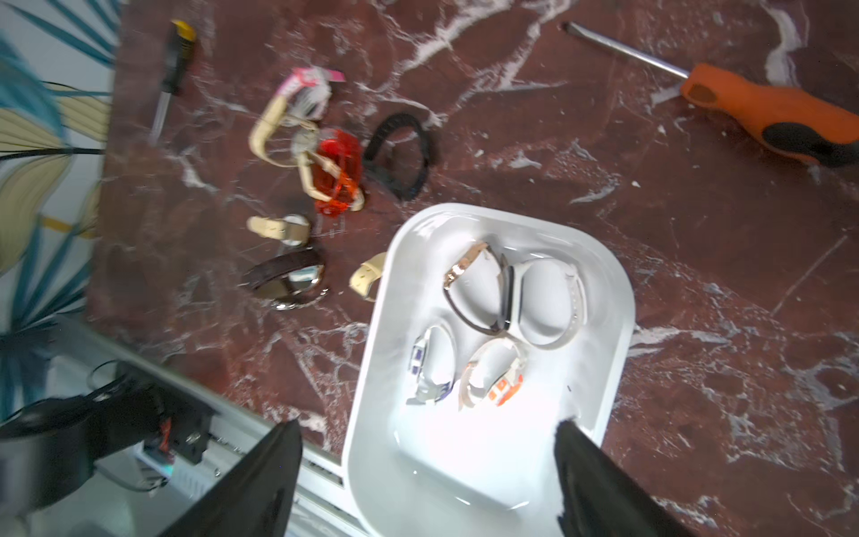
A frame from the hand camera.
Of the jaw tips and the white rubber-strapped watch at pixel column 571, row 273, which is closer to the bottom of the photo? the jaw tips
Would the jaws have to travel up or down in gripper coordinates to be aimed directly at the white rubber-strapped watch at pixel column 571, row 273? down
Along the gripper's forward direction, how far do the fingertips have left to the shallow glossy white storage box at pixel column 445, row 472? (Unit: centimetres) approx. 10.5 centimetres
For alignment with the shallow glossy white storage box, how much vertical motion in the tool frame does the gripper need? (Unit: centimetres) down by 19.5 centimetres
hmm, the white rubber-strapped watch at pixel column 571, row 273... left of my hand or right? right
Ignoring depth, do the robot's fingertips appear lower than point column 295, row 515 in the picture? no
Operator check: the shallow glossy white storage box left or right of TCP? right
